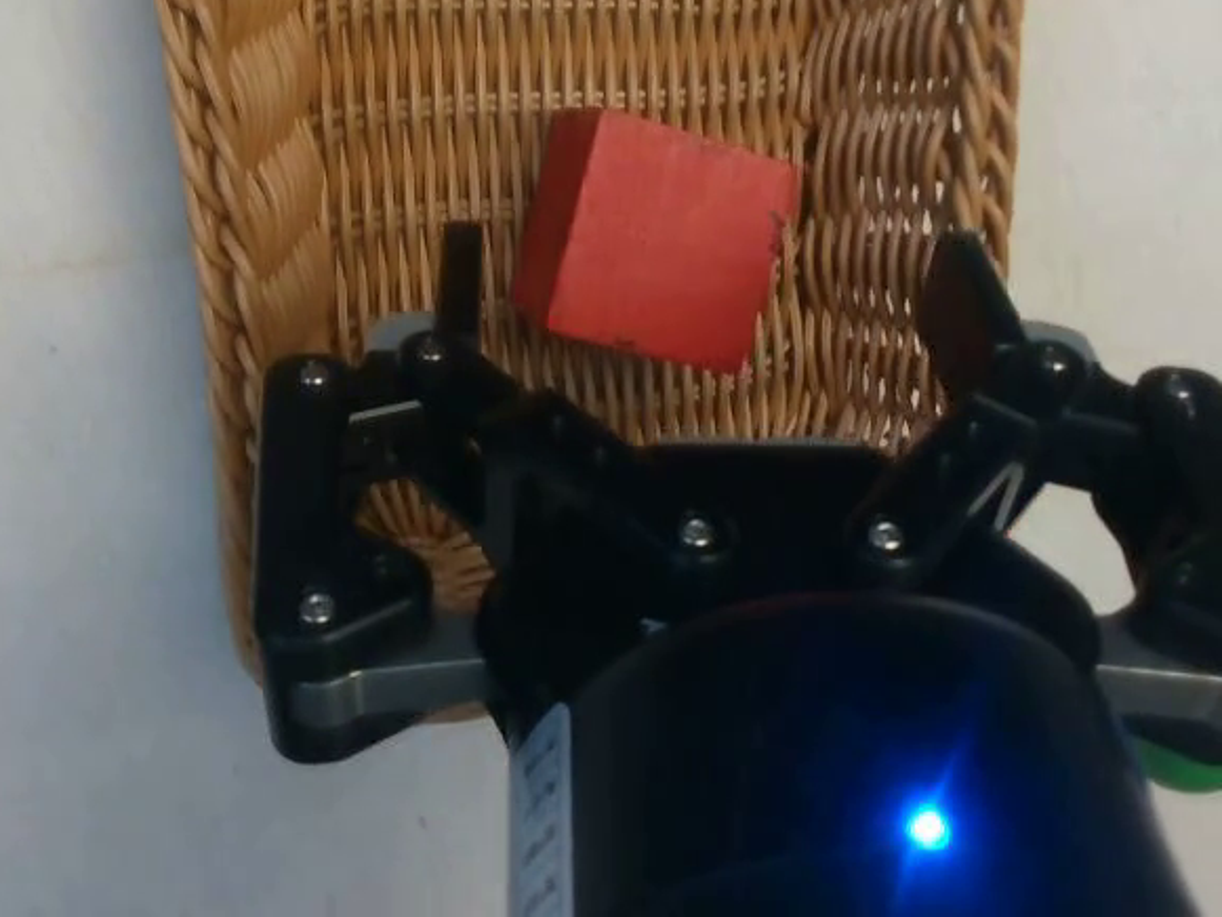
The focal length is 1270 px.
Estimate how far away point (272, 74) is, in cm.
28.9
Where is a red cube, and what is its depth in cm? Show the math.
Position in the image: (655, 223)
Opposite edges: (622, 347), (684, 133)
Size in the image = √((684 − 622)² + (347 − 133)²) = 223 px
Real size ≈ 4.9 cm
Distance = focal length × real size / size in the image = 1270 × 4.9 / 223 = 27.9 cm
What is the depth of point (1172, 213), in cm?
37.8
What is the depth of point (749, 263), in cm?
29.2
